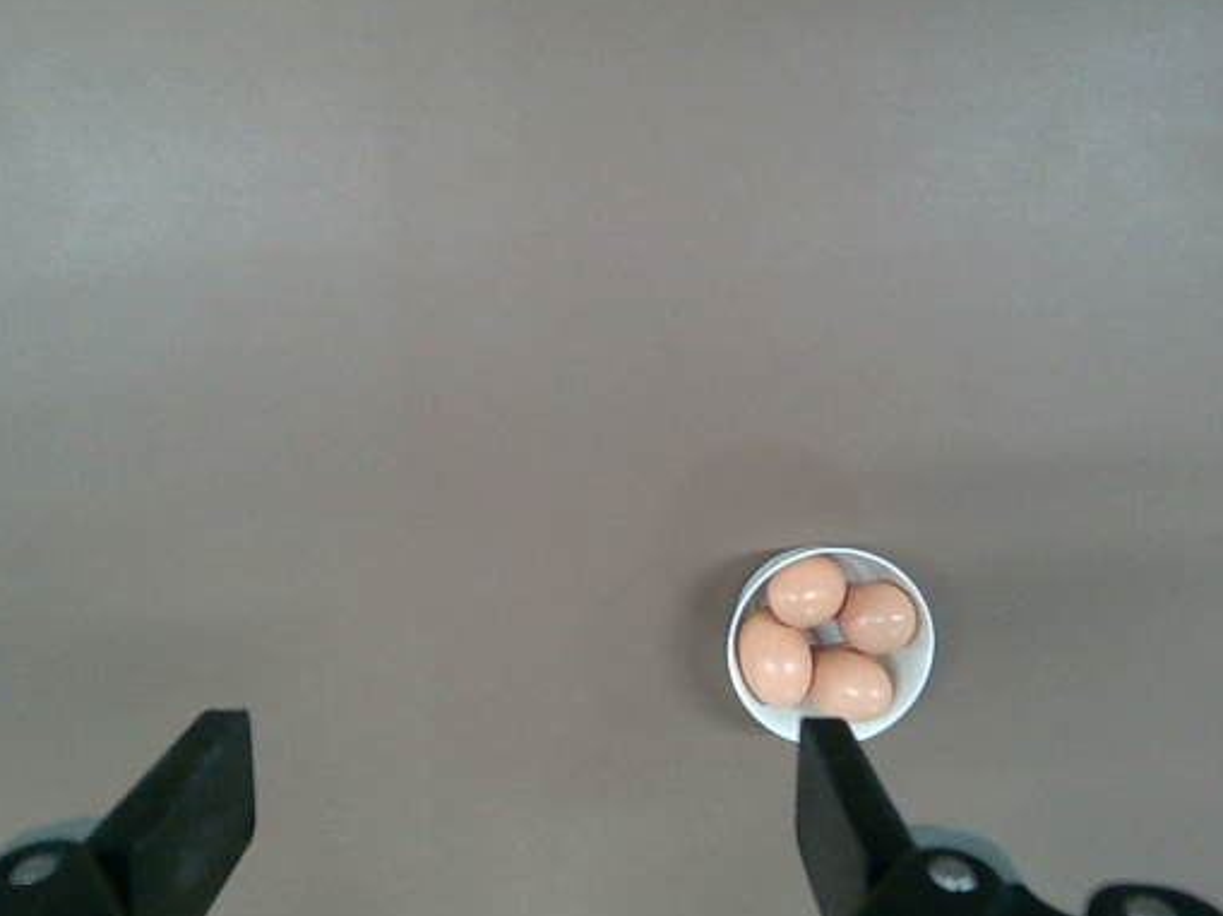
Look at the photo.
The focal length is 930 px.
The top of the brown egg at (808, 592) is 5.1 centimeters above the table.
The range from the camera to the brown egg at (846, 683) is 49.9 centimeters.
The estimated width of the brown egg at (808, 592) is 4.5 centimeters.
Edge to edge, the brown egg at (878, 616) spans 4.1 centimeters.
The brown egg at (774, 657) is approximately 4.0 centimeters in width.
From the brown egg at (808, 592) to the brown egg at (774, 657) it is 4.3 centimeters.
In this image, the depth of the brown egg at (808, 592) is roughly 52.0 centimeters.
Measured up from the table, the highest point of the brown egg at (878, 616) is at 5.5 centimeters.
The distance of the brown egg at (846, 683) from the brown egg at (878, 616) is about 4.4 centimeters.
